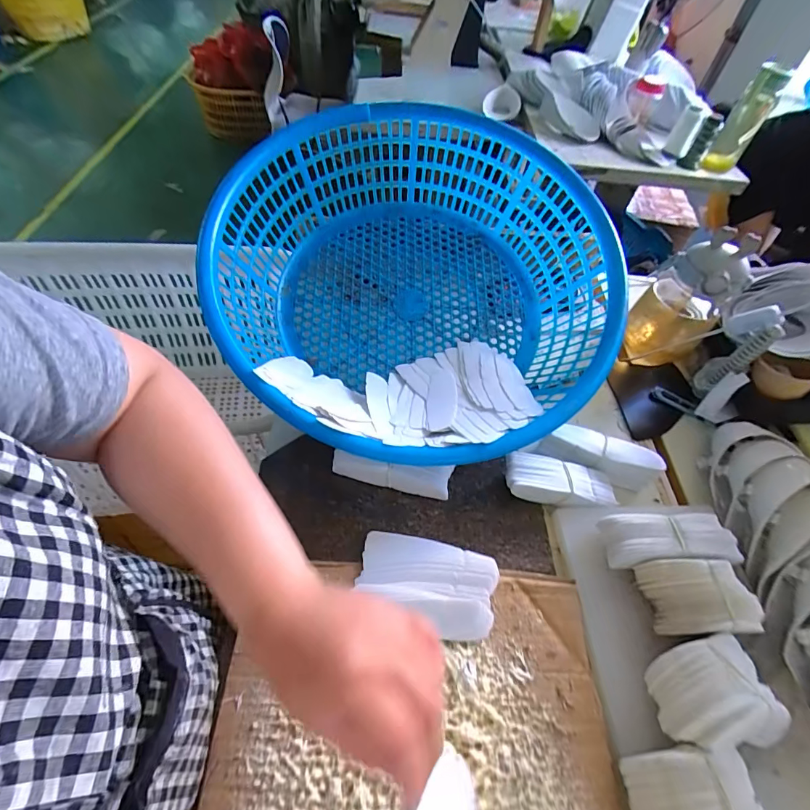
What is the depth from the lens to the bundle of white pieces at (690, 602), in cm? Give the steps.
Edges: (634, 568), (763, 631)
True size across the line of sight ≈ 14.2 cm
Apparent size = √((763 - 634)² + (631 - 568)²) = 144 px
Focal length ≈ 420 px
Distance from the camera = focal length × true size / apparent size = 420 × 14.2 / 144 = 41.4 cm
